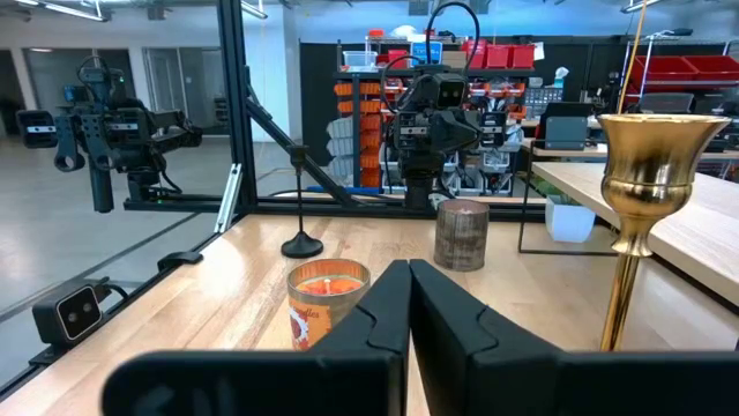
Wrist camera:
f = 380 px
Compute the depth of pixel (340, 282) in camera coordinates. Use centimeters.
Approximately 34.9 centimeters
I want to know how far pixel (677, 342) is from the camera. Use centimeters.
Approximately 38.7 centimeters
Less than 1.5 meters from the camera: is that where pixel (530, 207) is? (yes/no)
Yes
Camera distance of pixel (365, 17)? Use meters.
Approximately 4.825 meters
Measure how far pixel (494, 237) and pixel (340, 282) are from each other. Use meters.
Approximately 0.405 meters
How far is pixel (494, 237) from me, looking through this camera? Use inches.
Approximately 26.3 inches
